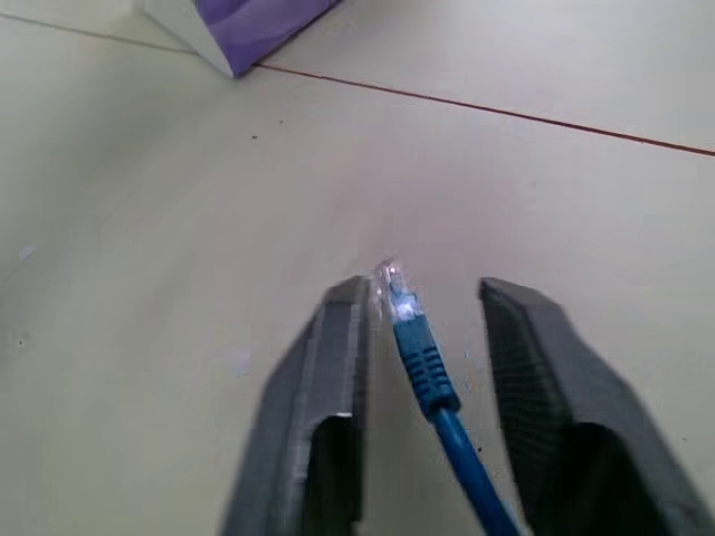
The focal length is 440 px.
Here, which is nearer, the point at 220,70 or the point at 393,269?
the point at 393,269

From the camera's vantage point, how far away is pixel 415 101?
0.164 meters

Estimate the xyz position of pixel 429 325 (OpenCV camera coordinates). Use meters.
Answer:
(0.020, 0.015, 0.112)

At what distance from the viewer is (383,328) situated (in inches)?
4.42

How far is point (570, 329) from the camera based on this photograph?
0.072 meters

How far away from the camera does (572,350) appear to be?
0.068 m

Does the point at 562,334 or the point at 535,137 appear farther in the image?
the point at 535,137

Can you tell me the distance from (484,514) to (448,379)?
0.027 m

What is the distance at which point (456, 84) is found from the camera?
0.164 meters

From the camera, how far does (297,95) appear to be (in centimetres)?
18.0

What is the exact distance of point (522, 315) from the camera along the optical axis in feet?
0.249

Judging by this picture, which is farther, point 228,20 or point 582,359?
point 228,20

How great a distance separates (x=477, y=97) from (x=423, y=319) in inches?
3.80

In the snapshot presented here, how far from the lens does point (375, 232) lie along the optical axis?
0.441 feet

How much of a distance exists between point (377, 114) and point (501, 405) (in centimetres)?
11.5

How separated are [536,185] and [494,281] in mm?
54

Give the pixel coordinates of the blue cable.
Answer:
[419, 357]

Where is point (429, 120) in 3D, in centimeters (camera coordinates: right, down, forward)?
(2.8, -5.3, 15.8)
